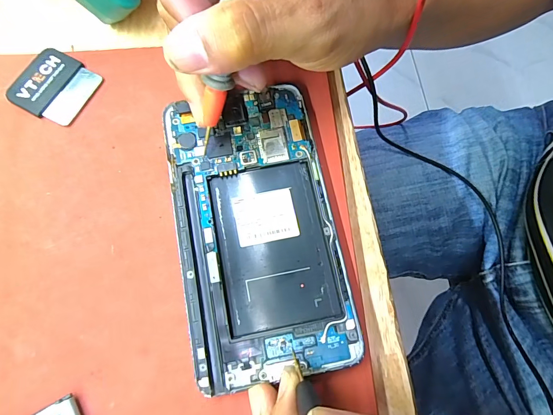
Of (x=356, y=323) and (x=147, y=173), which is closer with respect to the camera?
(x=356, y=323)

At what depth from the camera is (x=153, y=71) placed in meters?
0.20

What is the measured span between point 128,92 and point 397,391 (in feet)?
0.70

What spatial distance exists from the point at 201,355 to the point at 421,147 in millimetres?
282

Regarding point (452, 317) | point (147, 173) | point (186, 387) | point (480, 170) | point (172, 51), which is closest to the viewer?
point (172, 51)

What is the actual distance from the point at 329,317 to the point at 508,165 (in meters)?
0.28

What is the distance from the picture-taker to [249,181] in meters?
0.18

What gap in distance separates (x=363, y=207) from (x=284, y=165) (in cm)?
4.9

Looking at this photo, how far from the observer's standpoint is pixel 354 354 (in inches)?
6.27

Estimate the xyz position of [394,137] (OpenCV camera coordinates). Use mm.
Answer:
(118, -70, 350)

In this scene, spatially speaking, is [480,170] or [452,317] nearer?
[480,170]

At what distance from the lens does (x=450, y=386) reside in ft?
1.15

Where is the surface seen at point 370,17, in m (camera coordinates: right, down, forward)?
(0.041, -0.083, 0.152)

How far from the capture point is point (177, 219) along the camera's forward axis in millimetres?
175

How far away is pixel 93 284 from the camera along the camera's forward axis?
17.1cm

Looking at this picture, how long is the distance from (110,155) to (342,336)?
0.496ft

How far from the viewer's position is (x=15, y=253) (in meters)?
0.17

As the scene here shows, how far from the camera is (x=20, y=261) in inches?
6.84

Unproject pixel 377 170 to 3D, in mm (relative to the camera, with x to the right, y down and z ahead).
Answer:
(95, -35, 329)

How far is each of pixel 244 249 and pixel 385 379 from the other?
92 millimetres

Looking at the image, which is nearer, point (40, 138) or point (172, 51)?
point (172, 51)

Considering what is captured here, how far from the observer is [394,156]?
1.097 feet

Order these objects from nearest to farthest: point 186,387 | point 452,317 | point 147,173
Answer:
point 186,387 → point 147,173 → point 452,317
